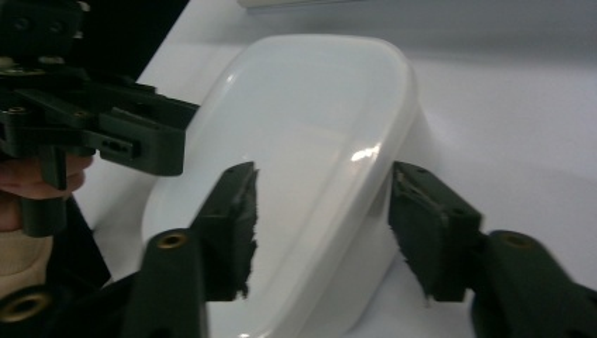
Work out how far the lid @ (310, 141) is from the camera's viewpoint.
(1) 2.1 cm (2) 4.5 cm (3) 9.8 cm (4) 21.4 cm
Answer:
(3)
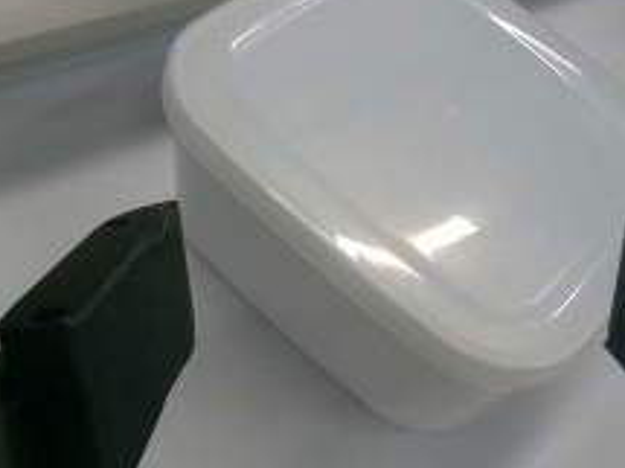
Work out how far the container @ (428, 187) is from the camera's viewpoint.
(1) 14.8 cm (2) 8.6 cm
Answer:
(1)
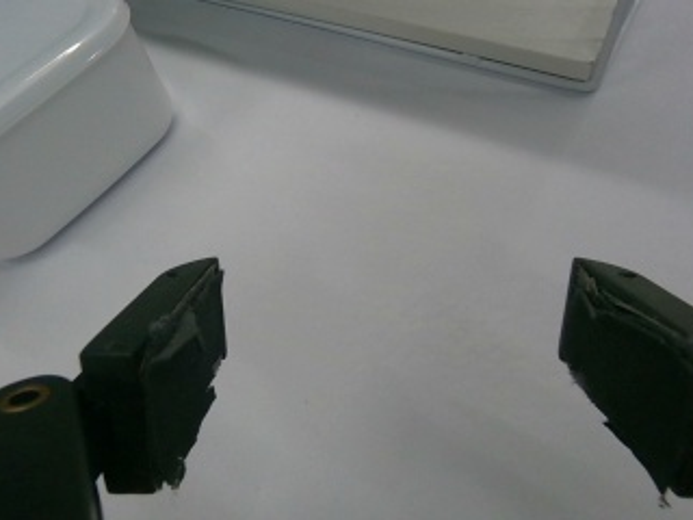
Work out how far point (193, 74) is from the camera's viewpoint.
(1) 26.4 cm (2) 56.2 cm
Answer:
(1)
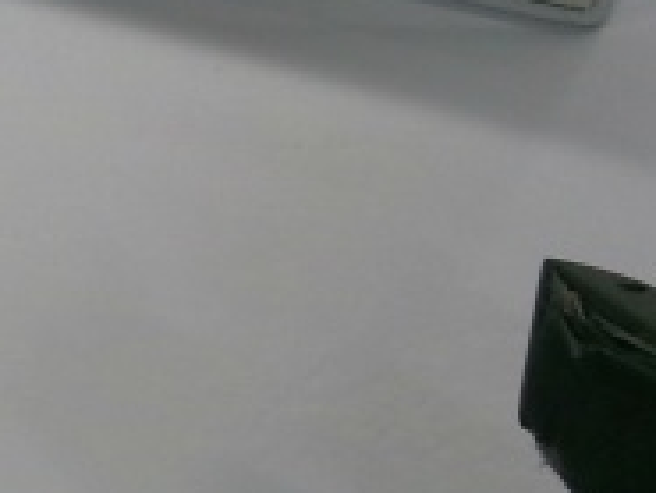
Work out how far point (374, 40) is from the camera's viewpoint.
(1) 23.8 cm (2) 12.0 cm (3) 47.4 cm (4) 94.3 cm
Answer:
(1)
